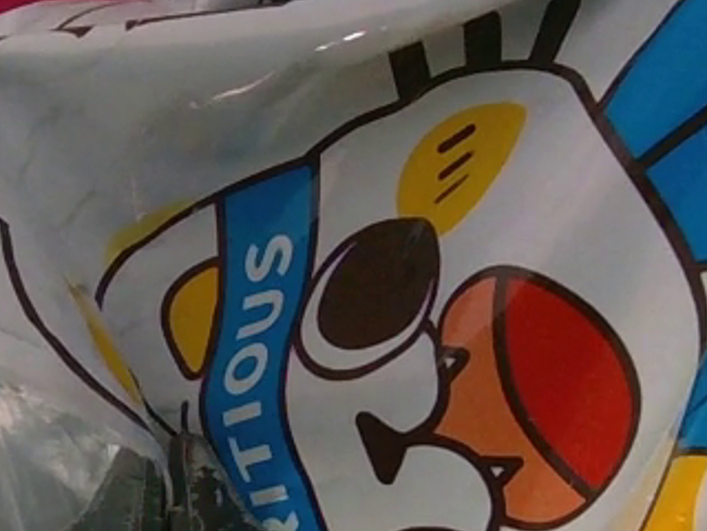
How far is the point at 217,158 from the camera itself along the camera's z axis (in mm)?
157

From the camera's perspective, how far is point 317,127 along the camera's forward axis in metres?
0.162

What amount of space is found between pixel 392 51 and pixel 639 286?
2.16 inches

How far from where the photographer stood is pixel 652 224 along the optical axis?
0.164m

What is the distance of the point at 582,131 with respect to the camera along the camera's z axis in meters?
0.166

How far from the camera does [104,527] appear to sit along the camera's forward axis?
0.313ft

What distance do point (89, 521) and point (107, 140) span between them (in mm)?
72

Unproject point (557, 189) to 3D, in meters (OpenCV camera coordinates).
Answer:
(0.032, -0.012, 0.164)

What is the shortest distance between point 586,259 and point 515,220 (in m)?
0.013

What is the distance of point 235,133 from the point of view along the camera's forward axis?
15.7 cm

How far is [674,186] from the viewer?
164 millimetres

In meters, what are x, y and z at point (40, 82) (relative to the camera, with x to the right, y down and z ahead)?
(-0.048, -0.028, 0.144)

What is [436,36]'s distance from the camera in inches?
6.54

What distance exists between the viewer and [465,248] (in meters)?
0.162

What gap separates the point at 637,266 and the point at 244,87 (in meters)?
0.069

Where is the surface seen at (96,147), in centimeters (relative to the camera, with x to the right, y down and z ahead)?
(-4.1, -1.9, 15.0)
